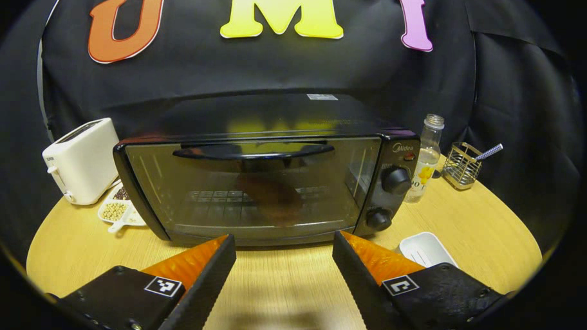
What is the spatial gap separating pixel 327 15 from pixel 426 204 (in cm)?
57.0

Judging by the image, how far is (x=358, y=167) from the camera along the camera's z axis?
7.47 inches

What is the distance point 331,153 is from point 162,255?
283 mm

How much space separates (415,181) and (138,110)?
655mm

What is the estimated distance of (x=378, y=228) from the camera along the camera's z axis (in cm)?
23.4

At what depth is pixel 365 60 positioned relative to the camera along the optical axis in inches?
19.02

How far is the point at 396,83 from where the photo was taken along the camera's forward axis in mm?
535

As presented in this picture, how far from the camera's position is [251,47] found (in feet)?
1.365

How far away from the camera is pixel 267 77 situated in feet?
1.508

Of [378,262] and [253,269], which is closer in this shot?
[378,262]

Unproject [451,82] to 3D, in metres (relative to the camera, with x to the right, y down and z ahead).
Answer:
(0.632, -0.353, 0.567)

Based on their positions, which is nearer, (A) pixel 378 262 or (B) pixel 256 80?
(A) pixel 378 262

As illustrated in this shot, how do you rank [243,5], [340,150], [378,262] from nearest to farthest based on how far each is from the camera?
[378,262] → [340,150] → [243,5]

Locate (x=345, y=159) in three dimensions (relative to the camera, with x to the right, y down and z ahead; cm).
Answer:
(4.7, -0.5, 18.3)

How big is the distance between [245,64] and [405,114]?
52.7 cm

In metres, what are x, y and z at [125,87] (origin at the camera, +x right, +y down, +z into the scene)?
(-0.443, -0.225, 0.369)

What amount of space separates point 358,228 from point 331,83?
423 mm

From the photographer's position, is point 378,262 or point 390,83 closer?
point 378,262

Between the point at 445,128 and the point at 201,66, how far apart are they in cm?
90.3

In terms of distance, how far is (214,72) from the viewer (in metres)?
0.424

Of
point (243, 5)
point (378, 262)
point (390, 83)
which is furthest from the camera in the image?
point (390, 83)

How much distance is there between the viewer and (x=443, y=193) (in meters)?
0.354

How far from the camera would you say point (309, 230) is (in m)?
0.241
